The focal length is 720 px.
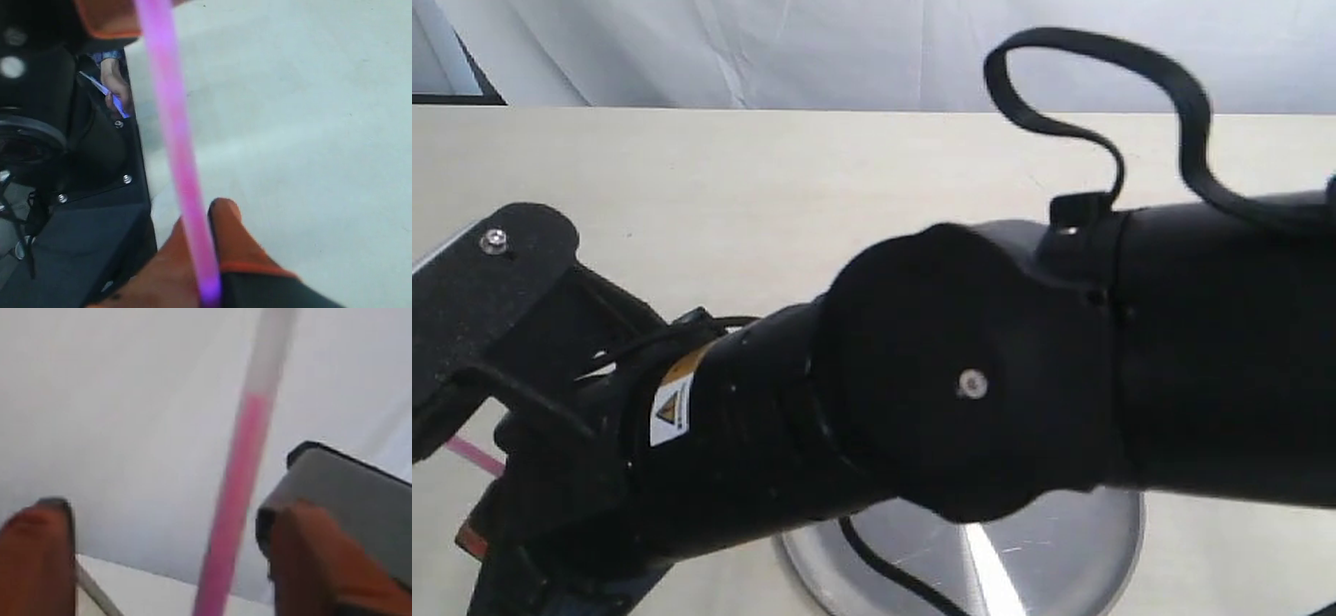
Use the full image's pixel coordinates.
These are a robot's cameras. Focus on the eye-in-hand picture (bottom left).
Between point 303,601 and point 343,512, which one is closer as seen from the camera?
point 303,601

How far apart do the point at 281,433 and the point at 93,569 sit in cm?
40.7

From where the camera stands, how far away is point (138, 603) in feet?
3.023

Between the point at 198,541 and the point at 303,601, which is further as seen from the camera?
the point at 198,541

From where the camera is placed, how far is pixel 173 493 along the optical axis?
1.067 meters

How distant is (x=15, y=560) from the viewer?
3.71 inches

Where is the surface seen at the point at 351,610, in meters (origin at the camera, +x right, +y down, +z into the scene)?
(0.016, 0.017, 0.087)

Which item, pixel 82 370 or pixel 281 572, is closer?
pixel 281 572

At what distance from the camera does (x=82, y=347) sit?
32.16 inches

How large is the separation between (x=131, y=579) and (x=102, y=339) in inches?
13.11

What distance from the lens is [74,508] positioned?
948 mm

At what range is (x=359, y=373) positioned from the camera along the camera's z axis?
126.5cm

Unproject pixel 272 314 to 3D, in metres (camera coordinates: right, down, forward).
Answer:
(0.095, -0.209, 1.022)

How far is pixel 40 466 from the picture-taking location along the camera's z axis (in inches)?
34.27

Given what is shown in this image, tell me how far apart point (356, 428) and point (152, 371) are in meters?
0.554

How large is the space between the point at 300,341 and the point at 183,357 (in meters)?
0.230

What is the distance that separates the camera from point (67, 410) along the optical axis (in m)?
0.854

